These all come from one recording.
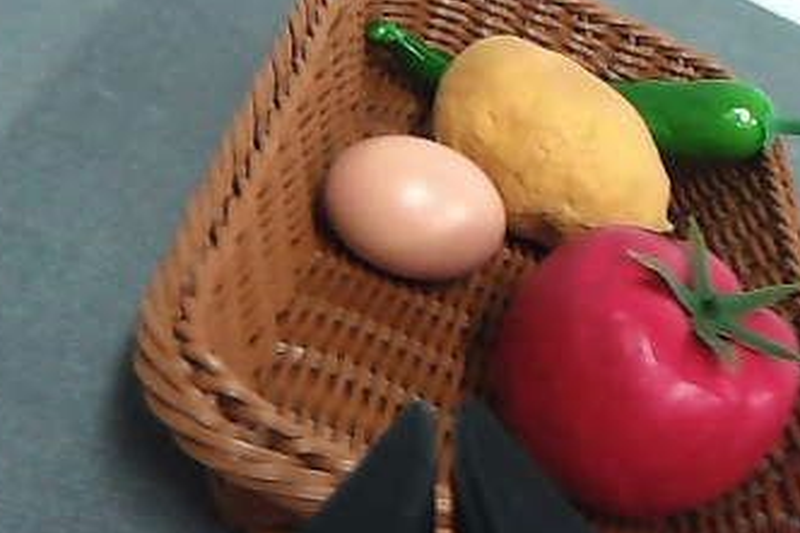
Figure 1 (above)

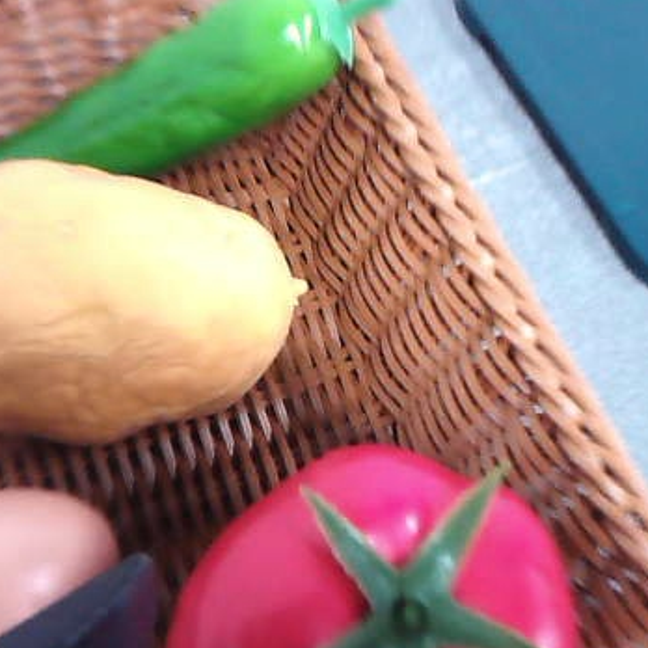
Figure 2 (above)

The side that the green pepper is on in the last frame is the left.
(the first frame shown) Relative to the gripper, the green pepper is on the right.
